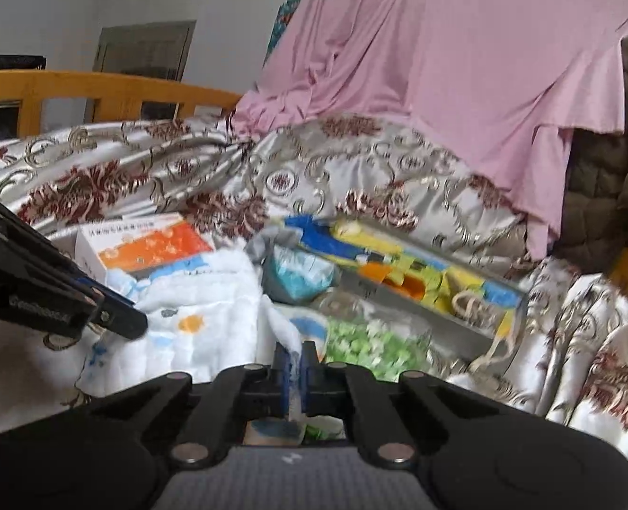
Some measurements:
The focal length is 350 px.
Input: Give the depth of the spot at pixel (172, 320) relative to the camera. (in inches) Digits only.
Output: 7.7
Input: Estimate how far from the lens the spot at pixel (218, 156) is. (in inches) Digits only.
Output: 24.2
Input: depth of the spot at pixel (198, 16)
(in inches) Digits only.
Output: 53.8
Input: Tell me how far into the scene the spot at pixel (475, 80) sits, measured from the camera. (in inches) Digits only.
Output: 36.9
Input: Estimate depth: the spot at pixel (420, 42). (in inches) Digits only.
Output: 38.1
Input: Say the depth of the spot at pixel (445, 16). (in inches) Digits only.
Output: 36.4
Input: The spot at pixel (218, 156) to the spot at pixel (475, 80), how far? (in inches) Digits only.
Output: 33.5
